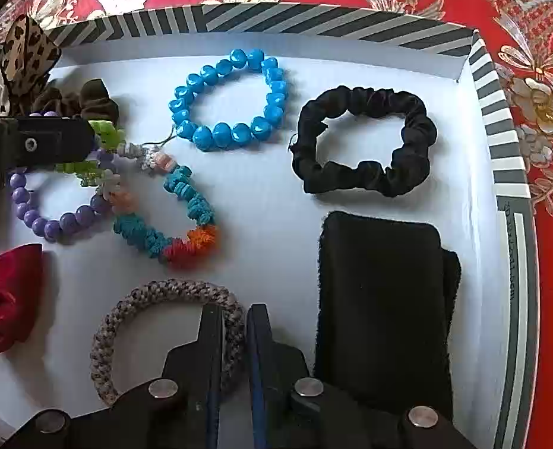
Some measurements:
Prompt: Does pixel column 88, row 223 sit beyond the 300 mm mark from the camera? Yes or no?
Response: No

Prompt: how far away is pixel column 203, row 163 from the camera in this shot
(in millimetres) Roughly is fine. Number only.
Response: 163

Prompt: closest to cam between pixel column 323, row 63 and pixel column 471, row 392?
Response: pixel column 471, row 392

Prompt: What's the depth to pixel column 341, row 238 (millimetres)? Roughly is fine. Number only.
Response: 111

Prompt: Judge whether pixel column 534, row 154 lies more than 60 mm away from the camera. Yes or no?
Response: Yes

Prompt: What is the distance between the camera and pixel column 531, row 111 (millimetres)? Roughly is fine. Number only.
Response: 168

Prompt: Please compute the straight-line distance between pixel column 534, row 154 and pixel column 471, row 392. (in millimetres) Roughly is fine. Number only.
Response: 124

